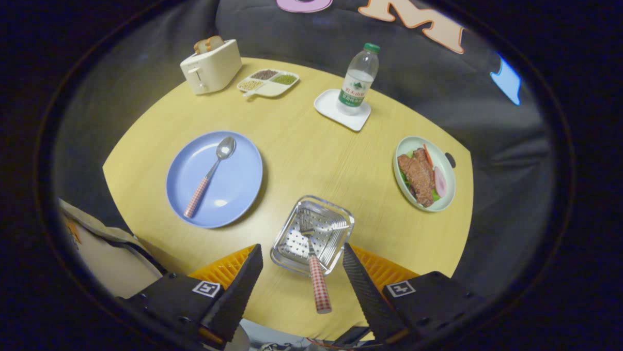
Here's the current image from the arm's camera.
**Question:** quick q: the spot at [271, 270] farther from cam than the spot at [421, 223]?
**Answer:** no

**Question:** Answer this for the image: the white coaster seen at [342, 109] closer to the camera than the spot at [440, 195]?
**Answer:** no

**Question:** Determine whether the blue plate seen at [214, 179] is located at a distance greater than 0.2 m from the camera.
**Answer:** yes

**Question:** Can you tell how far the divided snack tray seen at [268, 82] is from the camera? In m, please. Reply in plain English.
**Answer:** Approximately 0.414 m.

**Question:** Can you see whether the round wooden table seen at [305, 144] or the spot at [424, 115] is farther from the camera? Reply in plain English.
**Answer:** Probably the spot at [424, 115].

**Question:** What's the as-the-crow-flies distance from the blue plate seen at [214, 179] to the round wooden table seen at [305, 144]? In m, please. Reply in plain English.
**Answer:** Just about 0.203 m.

